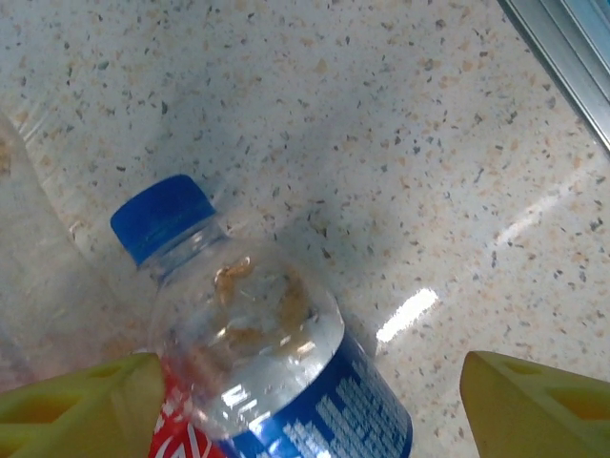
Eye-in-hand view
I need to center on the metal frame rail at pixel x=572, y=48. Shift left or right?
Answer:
right
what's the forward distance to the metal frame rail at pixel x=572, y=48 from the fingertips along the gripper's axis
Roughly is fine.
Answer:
about 0.08 m
